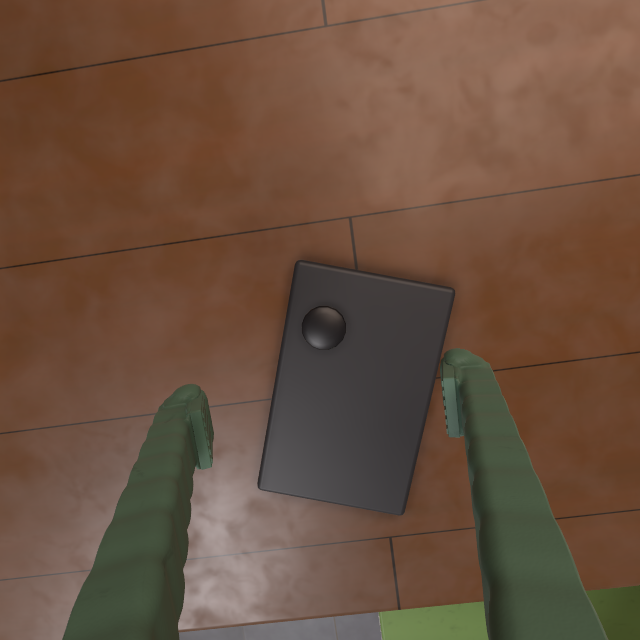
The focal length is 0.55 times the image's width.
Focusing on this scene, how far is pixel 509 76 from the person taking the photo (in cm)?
27.5

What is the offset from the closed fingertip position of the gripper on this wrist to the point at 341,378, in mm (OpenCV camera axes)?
(14, -1, 69)

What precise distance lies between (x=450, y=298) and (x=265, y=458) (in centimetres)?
20.1

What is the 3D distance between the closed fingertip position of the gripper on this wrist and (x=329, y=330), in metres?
0.071

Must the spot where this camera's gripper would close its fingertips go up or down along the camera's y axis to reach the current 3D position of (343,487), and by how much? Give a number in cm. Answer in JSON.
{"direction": "down", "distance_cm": 9.4}

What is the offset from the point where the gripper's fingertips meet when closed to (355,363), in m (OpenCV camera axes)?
(0.026, -0.013, 0.067)

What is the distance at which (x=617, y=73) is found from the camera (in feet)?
0.895

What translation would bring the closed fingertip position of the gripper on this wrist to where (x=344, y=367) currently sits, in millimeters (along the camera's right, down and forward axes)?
(17, -10, 68)

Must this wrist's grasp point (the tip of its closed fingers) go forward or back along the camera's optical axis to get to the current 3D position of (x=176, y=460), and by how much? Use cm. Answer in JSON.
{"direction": "back", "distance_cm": 8.5}

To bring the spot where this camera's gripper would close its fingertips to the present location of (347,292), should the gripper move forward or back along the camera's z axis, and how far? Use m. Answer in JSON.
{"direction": "forward", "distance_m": 0.060}

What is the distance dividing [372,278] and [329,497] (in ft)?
0.617

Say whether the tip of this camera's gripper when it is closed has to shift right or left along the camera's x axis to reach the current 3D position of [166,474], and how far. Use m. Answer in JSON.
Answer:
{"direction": "left", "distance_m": 0.059}

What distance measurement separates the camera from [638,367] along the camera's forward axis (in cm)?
30.1

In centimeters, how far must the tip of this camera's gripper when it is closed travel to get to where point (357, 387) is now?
7.5

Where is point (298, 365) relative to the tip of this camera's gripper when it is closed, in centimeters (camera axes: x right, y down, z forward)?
(-2.1, -1.1, 6.9)

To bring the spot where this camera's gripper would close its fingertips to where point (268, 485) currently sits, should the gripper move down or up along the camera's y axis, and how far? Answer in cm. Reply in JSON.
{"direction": "down", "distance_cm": 9.3}

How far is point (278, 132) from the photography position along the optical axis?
28.4cm

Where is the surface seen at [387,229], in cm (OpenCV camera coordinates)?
(5.4, -7.2, 29.1)

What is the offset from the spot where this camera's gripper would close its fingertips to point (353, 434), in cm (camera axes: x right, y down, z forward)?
(2.5, 4.7, 7.5)

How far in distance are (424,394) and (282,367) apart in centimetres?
11.8
